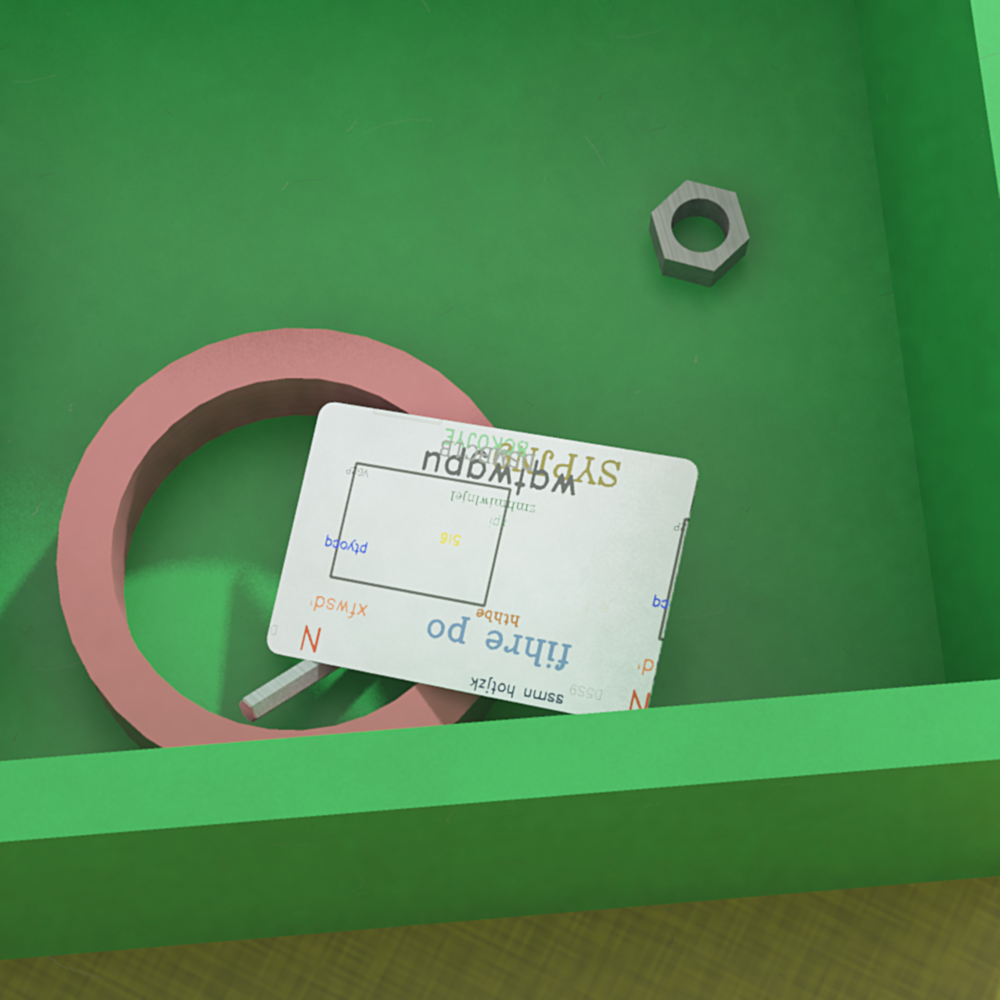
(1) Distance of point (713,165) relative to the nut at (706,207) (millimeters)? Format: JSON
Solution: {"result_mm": 14}
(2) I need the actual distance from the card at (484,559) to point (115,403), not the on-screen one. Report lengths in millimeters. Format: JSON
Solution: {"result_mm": 98}
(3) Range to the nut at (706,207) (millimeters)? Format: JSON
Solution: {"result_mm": 662}
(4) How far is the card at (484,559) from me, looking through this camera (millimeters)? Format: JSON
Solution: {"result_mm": 609}
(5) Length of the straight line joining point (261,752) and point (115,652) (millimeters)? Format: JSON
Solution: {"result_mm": 108}
